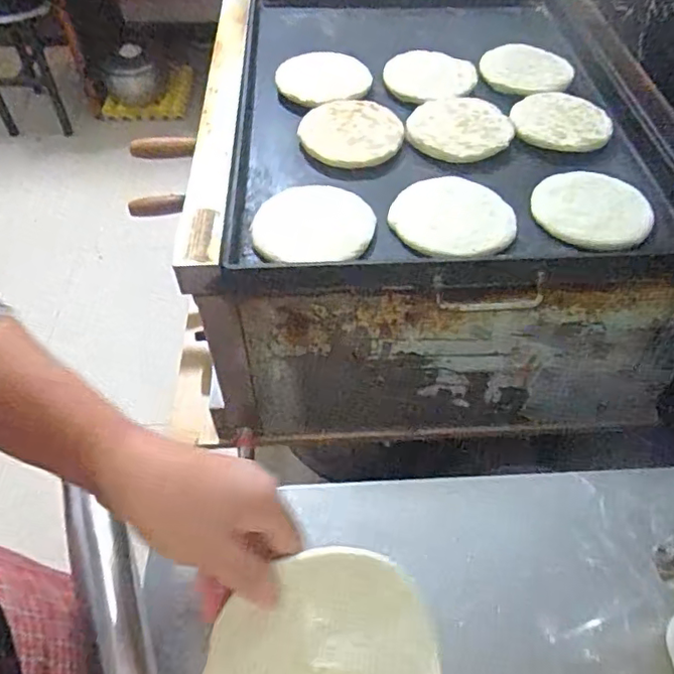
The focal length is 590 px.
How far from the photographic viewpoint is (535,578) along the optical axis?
16.41 inches

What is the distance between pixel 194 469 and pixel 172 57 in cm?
218.2

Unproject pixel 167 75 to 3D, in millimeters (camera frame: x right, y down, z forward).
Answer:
(-593, -921, 2063)

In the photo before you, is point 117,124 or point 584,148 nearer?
point 584,148

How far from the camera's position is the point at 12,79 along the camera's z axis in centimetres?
202.5

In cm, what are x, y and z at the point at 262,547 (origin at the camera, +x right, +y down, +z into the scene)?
(-4.2, 11.8, 34.1)

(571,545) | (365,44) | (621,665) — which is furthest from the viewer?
(365,44)

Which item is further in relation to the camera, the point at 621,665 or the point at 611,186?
the point at 611,186

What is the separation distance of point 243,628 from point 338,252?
1.187 ft

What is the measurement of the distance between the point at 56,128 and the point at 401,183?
182.1cm

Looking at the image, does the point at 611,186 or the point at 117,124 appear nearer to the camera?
the point at 611,186

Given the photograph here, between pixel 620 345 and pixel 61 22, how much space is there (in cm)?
190.0

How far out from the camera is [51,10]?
5.702 ft

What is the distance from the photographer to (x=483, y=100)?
74.9cm

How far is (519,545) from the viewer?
1.403 ft

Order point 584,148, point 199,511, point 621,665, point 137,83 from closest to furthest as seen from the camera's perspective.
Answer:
point 199,511 → point 621,665 → point 584,148 → point 137,83

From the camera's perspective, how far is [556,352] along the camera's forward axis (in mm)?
683

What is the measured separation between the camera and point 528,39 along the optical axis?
0.854 meters

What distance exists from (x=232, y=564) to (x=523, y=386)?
508 millimetres

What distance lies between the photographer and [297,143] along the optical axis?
70.5cm

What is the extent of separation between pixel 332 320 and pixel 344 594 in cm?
31.5

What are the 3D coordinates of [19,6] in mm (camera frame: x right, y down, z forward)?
(-901, -940, 1677)

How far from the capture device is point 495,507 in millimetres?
443
